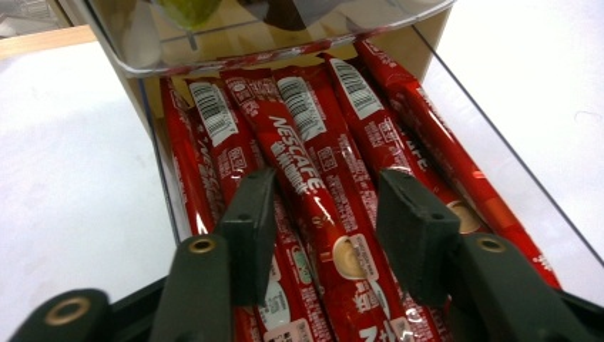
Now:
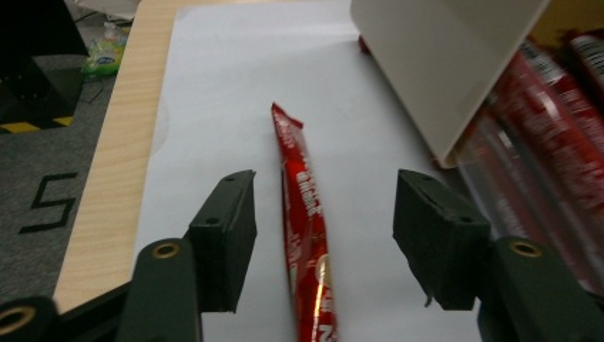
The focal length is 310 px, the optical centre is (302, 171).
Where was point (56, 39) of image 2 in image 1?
out of view
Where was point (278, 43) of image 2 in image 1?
[98, 88]
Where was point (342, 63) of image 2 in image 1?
hidden
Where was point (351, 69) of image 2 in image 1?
hidden
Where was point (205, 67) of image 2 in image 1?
[11, 128]
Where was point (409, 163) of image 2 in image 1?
hidden
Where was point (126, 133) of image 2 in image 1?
out of view
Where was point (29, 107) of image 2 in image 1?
out of view
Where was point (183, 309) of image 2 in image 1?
on the gripper
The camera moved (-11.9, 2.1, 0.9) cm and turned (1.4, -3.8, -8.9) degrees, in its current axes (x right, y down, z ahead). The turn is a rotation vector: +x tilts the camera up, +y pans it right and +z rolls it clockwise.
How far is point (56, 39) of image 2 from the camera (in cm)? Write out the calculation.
In image 1: out of view, so can't triangulate
Depth by eye ≈ 107.3 cm
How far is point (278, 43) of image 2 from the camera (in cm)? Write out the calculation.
In image 1: (98, 88)
Lens distortion: small
With the camera's turn undone = (98, 88) rotated by (-1.4, 3.8, 8.9) degrees = (141, 71)
Shift in x = 141 - 278 = -137 px
Pixels from centre = 141 - 302 = -161 px
Depth = (focal length × move right - pixels from centre × move ahead) / shift = (310 × (-11.9) - (-161) × 0.9) / (-137) = (-3689 - (-144.9)) / (-137) = -3544.1 / (-137) = 25.9 cm
